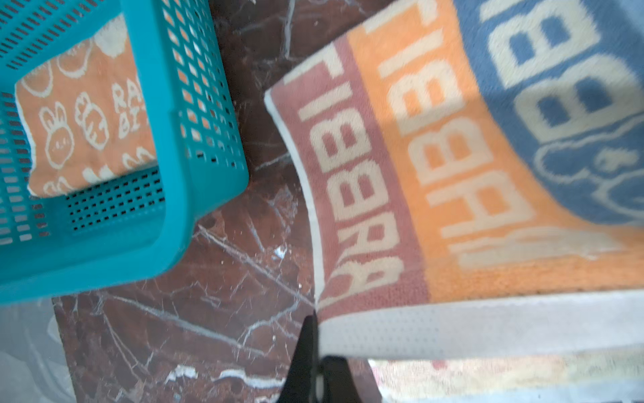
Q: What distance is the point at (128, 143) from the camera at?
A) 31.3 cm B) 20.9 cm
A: B)
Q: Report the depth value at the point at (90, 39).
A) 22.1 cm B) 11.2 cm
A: A)
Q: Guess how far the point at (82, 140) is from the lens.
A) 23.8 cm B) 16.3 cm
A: A)
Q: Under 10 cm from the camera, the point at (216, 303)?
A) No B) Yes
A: A)
